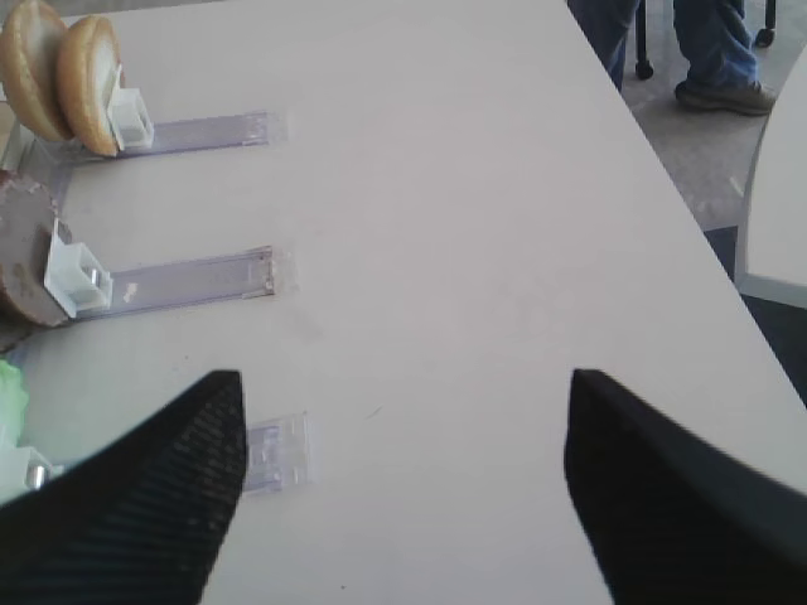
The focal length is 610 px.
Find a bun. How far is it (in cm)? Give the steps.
Position in the image: (88, 63)
Edge pixels: (56, 84), (111, 85)
Apparent size = sqrt((111 - 56)**2 + (85 - 84)**2) = 55 px
Physical size ~ 3.7 cm
Depth = focal length * physical size / apparent size = 610 * 3.7 / 55 = 41.0 cm
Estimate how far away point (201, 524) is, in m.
0.10
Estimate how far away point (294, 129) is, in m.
0.50
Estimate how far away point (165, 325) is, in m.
0.38
